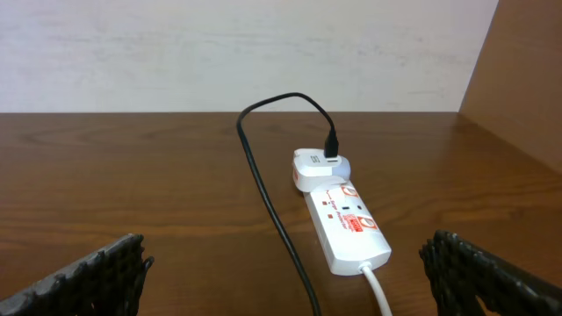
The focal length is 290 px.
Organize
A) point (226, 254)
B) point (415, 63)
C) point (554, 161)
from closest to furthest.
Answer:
point (226, 254), point (554, 161), point (415, 63)

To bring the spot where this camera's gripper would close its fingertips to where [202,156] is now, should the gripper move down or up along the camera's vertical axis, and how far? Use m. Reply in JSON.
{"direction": "up", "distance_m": 0.035}

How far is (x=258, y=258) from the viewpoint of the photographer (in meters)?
0.287

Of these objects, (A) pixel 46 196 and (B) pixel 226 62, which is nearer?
(A) pixel 46 196

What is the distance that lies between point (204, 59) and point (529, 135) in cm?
63.5

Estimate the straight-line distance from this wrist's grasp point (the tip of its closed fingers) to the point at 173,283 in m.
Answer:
0.206

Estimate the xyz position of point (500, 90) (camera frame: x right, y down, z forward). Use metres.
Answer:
(0.463, -0.137, 0.586)

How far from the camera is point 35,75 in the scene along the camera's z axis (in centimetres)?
51.8

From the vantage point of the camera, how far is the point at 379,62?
23.93 inches

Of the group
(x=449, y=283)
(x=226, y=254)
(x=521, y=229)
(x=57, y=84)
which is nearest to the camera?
(x=449, y=283)

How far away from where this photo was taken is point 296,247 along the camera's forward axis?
0.303m

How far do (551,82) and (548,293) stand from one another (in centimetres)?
62.5

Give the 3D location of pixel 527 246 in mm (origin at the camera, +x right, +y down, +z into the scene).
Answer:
(286, 103, 324)

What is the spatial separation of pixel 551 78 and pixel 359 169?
1.256 ft

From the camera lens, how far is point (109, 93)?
0.554m

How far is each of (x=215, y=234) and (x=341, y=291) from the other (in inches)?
5.59

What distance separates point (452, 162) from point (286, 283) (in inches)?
14.72

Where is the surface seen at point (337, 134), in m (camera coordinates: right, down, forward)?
(0.115, -0.042, 0.551)

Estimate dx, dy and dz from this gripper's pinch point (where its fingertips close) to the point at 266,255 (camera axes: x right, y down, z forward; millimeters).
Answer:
(-12, 67, 196)

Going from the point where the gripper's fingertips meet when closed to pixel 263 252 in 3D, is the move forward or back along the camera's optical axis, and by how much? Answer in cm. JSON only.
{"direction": "forward", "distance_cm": 19.9}

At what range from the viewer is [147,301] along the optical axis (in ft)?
0.796

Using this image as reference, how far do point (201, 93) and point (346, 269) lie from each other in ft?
1.471

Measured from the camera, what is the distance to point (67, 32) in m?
0.492

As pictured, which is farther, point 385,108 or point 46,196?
point 385,108

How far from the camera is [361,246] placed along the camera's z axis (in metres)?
0.281

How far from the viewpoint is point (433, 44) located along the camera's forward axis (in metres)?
0.604
